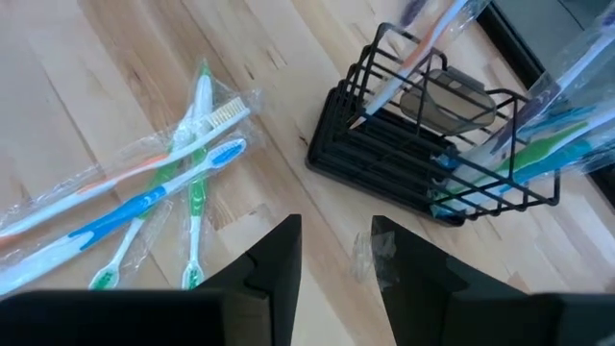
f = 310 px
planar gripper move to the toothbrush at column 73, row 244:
16 centimetres left; 5 centimetres down.
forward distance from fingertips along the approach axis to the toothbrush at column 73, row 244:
7 centimetres.
